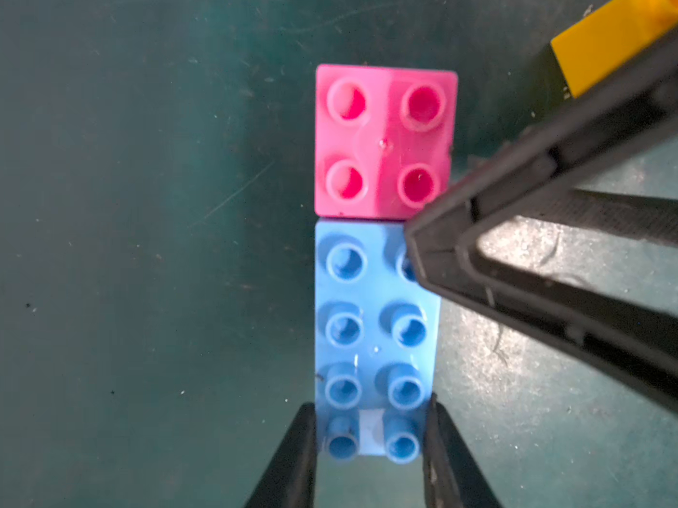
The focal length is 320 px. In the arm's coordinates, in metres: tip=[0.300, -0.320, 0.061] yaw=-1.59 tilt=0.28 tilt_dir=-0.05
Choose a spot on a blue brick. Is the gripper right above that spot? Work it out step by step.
Blue brick: at (375, 329)
Where the gripper would land: (370, 424)
Offset right in the image ~ 0.001 m
Offset up in the image ~ 0.030 m
Image right, in the arm's axes = (cos(yaw), sin(yaw)) = (cos(-1.59), sin(-1.59)) = (-0.019, -1.000)
Image up, in the arm's axes = (-sin(yaw), cos(yaw)) = (1.000, -0.019)
Move = offset right * image right + offset up * image up = 0.001 * (-0.019, -1.000) + 0.030 * (1.000, -0.019) = (0.030, -0.002) m
Target = tip + move = (0.300, -0.320) + (0.030, -0.002) = (0.330, -0.322) m
Length of the move = sqrt(0.030**2 + (-0.002)**2) = 0.030 m
Lined up (within 0.02 m)? 0.030 >= 0.02, so no
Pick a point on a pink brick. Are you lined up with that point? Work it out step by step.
Pink brick: at (385, 139)
Where the gripper would land: (370, 424)
Offset right in the image ~ 0.004 m
Offset up in the image ~ 0.076 m
Image right, in the arm's axes = (cos(yaw), sin(yaw)) = (cos(-1.59), sin(-1.59)) = (-0.019, -1.000)
Image up, in the arm's axes = (-sin(yaw), cos(yaw)) = (1.000, -0.019)
Move = offset right * image right + offset up * image up = 0.004 * (-0.019, -1.000) + 0.076 * (1.000, -0.019) = (0.076, -0.005) m
Target = tip + move = (0.300, -0.320) + (0.076, -0.005) = (0.376, -0.325) m
Length of the move = sqrt(0.076**2 + (-0.005)**2) = 0.076 m
Lined up (within 0.02 m)? 0.076 >= 0.02, so no
